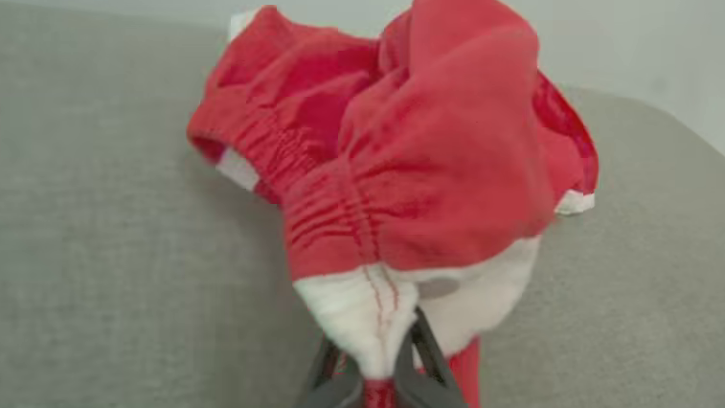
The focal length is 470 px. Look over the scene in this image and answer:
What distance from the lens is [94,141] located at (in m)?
0.21

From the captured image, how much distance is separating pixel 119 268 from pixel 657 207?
37.0cm

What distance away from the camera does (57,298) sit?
0.500ft

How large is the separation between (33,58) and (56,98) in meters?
0.04

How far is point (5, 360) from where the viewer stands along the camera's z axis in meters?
0.13

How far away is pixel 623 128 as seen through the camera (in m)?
0.49

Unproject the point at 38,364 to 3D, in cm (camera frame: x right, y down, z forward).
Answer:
(-9.5, 4.7, 13.6)

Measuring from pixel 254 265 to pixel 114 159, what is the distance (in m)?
0.08

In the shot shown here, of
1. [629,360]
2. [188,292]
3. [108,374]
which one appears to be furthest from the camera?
[629,360]

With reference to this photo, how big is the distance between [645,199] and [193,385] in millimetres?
356

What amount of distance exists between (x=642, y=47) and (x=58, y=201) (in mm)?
926

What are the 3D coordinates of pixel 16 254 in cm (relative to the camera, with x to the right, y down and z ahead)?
(-11.7, 1.7, 15.9)

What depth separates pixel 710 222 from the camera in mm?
384

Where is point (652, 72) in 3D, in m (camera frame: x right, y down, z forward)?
(0.537, -0.244, 0.896)

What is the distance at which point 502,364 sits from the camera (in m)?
0.19

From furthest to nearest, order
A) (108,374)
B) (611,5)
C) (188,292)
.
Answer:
(611,5) > (188,292) > (108,374)

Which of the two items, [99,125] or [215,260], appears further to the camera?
[99,125]

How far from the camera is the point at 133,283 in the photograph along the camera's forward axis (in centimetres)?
16.5

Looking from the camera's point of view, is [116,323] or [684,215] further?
[684,215]

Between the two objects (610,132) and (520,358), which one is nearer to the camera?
(520,358)

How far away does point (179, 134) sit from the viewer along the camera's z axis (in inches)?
9.28

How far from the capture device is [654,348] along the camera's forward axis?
232mm
